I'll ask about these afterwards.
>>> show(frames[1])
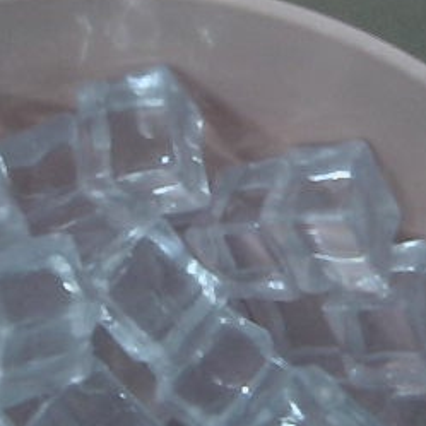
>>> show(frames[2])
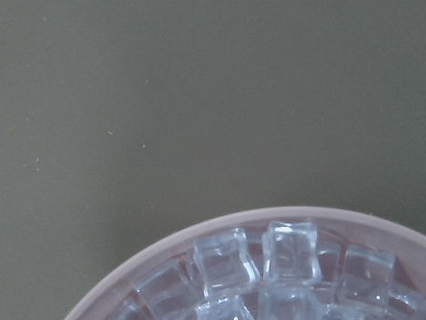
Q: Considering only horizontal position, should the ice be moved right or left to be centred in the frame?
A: left
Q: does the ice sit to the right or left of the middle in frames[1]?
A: left
